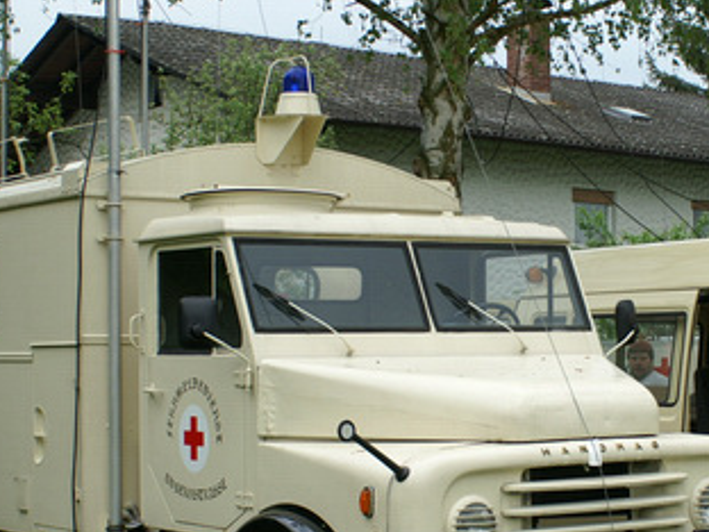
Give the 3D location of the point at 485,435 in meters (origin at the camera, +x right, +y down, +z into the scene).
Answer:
(0.56, 0.73, 6.57)

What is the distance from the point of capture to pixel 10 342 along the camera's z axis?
29.6 feet

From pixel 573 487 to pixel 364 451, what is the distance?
0.91 meters

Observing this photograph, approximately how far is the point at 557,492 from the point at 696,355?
401 cm

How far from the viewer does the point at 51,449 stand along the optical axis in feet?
27.9

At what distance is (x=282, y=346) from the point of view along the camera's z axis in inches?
282

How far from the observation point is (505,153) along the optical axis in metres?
25.7

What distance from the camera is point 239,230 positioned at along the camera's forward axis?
24.3 feet

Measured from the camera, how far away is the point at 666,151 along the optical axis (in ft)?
89.4

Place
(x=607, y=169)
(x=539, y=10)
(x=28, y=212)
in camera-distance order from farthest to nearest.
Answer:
(x=607, y=169)
(x=539, y=10)
(x=28, y=212)

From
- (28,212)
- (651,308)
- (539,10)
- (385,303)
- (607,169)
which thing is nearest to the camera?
(385,303)

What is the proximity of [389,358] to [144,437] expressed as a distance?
156 cm

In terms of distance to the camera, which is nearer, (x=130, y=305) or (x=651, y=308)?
(x=130, y=305)

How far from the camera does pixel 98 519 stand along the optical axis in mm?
8149

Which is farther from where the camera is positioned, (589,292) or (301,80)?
(589,292)

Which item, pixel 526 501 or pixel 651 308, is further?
pixel 651 308

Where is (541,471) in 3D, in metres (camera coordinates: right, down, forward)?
(0.79, 0.87, 6.41)

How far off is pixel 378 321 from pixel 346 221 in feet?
1.76

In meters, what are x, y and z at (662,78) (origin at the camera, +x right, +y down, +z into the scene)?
(8.97, -5.49, 44.22)

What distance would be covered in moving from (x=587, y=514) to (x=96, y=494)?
2895 millimetres

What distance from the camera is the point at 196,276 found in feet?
25.1

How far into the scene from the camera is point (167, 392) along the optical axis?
7.81 m

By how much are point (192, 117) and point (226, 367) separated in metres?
13.4
